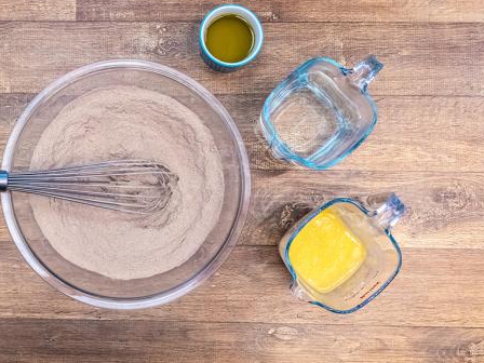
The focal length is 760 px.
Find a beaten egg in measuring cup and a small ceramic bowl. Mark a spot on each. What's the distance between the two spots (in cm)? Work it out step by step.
Beaten egg in measuring cup: at (343, 253), depth ≈ 70.0 cm
Small ceramic bowl: at (243, 16), depth ≈ 71.5 cm
Gap in the image plane ≈ 24.0 cm
Depth gap = 71.5 - 70.0 = 1.5 cm
Distance = √(gap in the image plane² + depth gap²) = √(24.0² + 1.5²) = 24.0 cm
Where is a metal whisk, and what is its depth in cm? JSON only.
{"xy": [46, 183], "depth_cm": 68.3}
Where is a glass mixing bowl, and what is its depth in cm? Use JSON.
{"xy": [96, 281], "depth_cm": 70.6}
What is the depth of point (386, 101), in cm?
72.9
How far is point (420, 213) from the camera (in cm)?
72.6
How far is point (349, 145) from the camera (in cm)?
69.8
